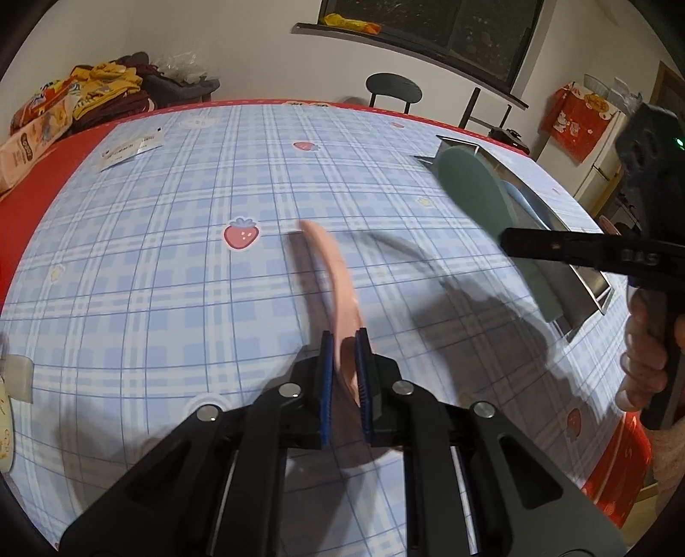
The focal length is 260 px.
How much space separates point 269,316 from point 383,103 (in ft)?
4.266

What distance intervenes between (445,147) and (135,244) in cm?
34.1

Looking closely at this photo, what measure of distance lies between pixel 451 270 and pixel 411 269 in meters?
0.037

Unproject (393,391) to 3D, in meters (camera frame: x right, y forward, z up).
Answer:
(0.016, 0.077, -0.037)

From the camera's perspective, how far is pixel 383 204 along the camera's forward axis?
227 mm

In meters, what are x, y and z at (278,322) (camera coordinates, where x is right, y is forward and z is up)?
(-0.034, 0.136, -0.025)

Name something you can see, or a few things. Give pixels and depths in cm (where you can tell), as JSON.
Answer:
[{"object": "pink spoon", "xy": [338, 279], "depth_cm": 13.8}, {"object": "steel tray", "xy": [595, 287]}, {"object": "tabletop", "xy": [150, 266], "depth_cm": 13.7}, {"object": "green spoon", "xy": [480, 193], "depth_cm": 14.4}]

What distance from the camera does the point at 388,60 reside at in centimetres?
92.2

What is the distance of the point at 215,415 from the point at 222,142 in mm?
289

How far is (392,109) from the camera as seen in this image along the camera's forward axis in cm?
112.6

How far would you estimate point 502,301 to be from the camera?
18.2 cm

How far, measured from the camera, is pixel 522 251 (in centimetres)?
13.5

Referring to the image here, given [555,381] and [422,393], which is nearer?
[422,393]

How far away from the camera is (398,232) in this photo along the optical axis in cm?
20.6

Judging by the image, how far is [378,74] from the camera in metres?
0.859

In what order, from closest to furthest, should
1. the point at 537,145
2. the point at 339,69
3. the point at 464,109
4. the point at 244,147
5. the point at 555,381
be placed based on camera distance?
the point at 555,381 < the point at 244,147 < the point at 339,69 < the point at 464,109 < the point at 537,145

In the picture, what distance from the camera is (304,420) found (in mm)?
70

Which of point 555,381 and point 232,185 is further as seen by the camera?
point 232,185
